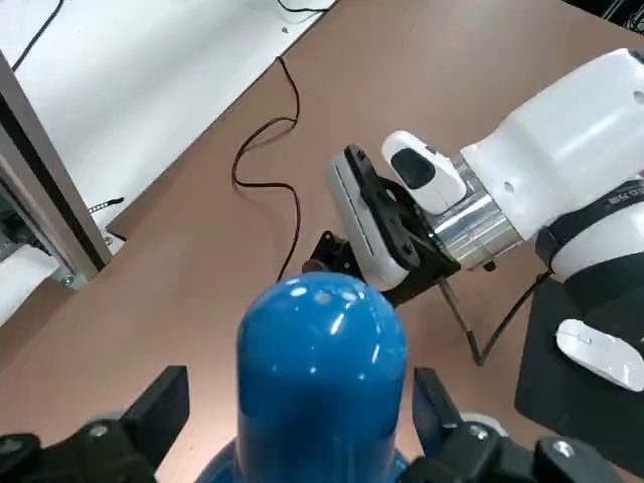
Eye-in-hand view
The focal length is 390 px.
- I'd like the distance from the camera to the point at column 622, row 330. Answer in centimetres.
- It's 29.2cm away.
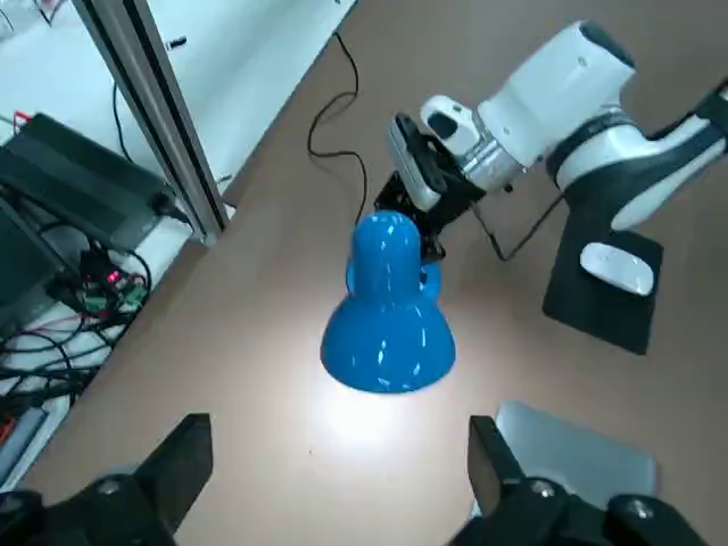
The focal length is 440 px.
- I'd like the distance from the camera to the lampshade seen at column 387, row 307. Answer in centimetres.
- It's 32.7cm away.
